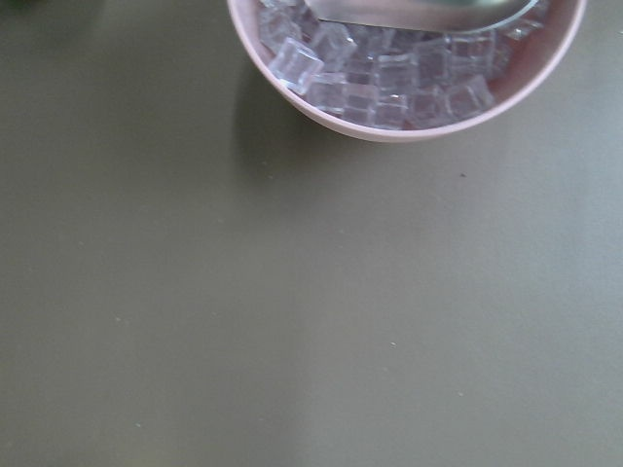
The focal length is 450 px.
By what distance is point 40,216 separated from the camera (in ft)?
1.10

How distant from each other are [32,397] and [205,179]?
7.92 inches

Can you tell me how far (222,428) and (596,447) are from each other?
0.26 m

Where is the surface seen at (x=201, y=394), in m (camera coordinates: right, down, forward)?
(-0.080, 0.117, 0.323)

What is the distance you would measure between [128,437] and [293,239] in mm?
184

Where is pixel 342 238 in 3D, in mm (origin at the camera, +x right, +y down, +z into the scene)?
(22, 5, 330)

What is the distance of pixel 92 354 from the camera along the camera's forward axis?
0.33m

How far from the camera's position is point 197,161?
33.7cm

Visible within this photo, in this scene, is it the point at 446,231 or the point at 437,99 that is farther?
the point at 446,231

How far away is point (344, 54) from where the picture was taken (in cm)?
29.0

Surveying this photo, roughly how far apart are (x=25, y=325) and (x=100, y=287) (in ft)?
0.20

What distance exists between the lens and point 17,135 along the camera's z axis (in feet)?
1.11

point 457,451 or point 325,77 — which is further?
point 457,451

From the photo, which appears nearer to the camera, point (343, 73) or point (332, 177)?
point (343, 73)

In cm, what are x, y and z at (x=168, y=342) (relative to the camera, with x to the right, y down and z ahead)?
(-10.4, 8.0, 32.6)

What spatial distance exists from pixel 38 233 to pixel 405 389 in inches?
11.49

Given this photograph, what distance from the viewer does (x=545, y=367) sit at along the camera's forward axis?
1.051 ft

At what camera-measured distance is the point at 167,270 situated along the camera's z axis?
1.084ft

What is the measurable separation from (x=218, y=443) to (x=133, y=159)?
0.22m

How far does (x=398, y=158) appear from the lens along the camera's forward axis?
13.18 inches

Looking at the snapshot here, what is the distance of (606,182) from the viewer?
331 millimetres
